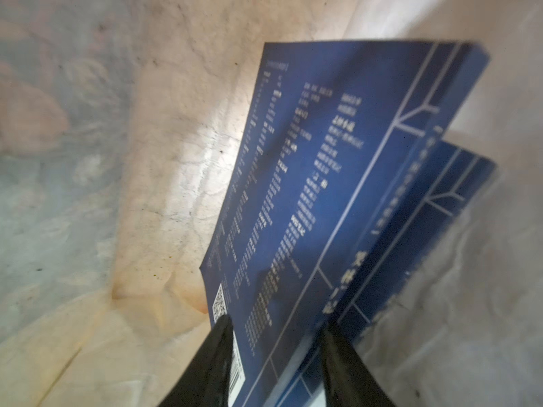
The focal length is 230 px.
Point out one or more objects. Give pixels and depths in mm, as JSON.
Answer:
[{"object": "dark-blue book", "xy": [323, 169], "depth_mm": 79}]

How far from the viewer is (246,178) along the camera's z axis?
0.424 ft

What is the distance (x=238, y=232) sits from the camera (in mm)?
133

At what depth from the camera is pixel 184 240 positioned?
0.174 metres

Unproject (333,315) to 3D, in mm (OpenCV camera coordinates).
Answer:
(26, 44, 97)

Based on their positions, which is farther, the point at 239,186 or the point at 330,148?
the point at 239,186

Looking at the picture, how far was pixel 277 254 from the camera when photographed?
0.098 metres

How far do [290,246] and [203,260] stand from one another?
11.0 centimetres

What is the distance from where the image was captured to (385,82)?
0.061 meters

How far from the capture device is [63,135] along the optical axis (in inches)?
3.95

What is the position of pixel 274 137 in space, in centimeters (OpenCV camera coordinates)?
(0.1, -3.0, 10.8)

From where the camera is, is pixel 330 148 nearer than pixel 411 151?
No

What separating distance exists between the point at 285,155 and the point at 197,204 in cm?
9.2

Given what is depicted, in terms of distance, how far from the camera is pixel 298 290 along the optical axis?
8.5 centimetres

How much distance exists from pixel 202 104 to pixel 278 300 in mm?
111

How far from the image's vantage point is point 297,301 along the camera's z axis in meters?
0.085

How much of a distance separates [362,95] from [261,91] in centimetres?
7.0

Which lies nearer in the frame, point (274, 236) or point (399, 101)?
point (399, 101)
